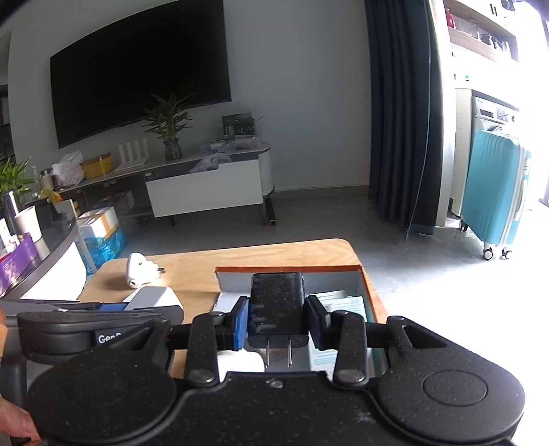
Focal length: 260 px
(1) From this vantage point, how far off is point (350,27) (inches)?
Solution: approx. 43.5 inches
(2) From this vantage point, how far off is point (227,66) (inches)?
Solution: approx. 46.8 inches
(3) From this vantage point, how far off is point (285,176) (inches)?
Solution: approx. 62.8 inches
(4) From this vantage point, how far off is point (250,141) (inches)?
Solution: approx. 49.4 inches
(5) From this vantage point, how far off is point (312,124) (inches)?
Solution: approx. 55.9 inches
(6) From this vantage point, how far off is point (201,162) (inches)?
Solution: approx. 45.7 inches
